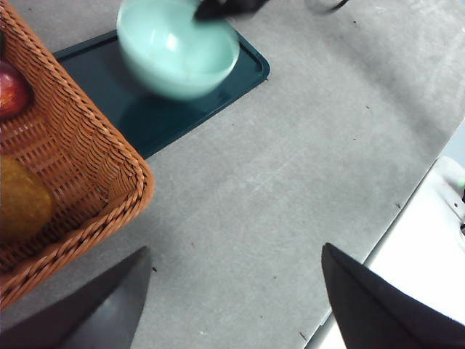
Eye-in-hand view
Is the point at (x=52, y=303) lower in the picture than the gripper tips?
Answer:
yes
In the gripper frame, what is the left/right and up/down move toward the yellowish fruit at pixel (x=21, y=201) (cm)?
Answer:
16.7 centimetres to the left; 3.7 centimetres down
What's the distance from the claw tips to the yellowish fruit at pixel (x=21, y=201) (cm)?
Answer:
21.3 centimetres
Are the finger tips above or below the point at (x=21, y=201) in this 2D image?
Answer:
below
